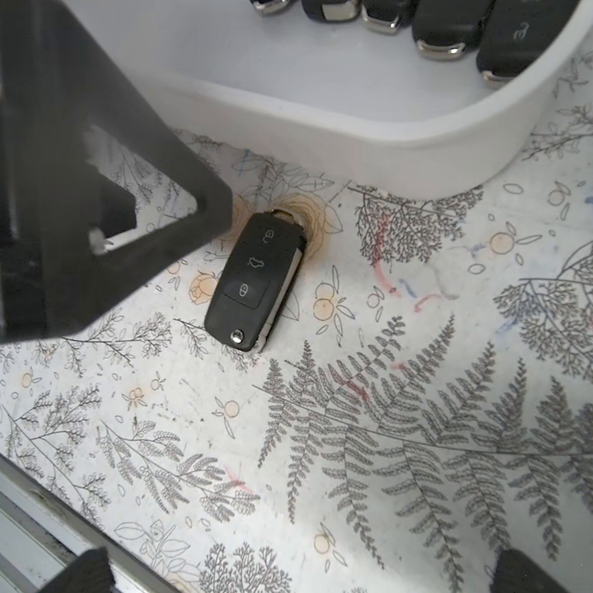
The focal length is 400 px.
If you cut the photo vertically between the small flip key at column 442, row 17 and the car key at column 265, row 259, would the car key at column 265, row 259 be on the right-hand piece? no
Which has fewer pixel columns between it and the image's right edge: the car key at column 265, row 259 or the small flip key at column 442, row 17? the small flip key
If I rotate the picture 270 degrees clockwise, is the gripper below or above the slim dark key at column 391, row 17? below
